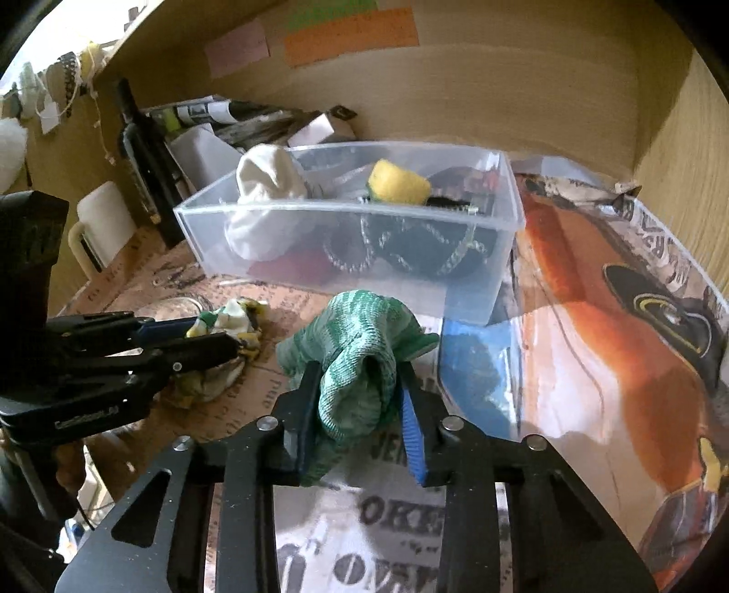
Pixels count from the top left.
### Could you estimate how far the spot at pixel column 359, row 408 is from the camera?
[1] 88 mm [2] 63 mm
[1]

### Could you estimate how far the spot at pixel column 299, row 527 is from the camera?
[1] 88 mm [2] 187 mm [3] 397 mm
[1]

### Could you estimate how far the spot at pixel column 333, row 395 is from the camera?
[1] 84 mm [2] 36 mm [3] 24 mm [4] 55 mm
[1]

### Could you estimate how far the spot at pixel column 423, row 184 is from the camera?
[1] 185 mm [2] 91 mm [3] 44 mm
[1]

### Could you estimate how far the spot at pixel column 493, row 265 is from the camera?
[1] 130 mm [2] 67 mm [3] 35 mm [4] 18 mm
[1]

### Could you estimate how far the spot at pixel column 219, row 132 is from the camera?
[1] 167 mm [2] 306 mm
[2]

